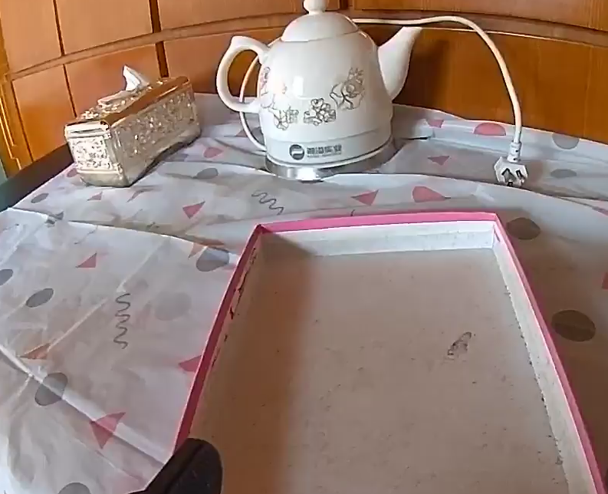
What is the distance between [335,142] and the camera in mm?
481

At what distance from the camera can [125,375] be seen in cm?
29.3

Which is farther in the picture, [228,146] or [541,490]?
[228,146]

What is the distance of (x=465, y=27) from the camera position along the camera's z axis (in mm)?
491

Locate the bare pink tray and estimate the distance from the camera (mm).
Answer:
(574, 429), 174 mm

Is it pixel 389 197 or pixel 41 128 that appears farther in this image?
pixel 41 128

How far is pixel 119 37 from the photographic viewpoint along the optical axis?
0.815m

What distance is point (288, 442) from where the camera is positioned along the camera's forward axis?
227 mm

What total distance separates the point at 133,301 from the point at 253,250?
112 millimetres

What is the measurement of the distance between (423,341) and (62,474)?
0.236 m

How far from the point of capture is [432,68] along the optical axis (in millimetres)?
538

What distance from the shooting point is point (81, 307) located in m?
0.374

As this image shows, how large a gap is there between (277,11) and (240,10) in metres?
0.069

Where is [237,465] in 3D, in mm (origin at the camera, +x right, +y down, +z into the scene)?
(-38, 108, 220)

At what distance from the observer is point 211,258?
39.4 centimetres

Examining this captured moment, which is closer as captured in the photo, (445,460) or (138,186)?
(445,460)

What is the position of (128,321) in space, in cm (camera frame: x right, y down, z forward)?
(-13.8, 5.2, 34.5)

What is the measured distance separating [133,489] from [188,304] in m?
0.156
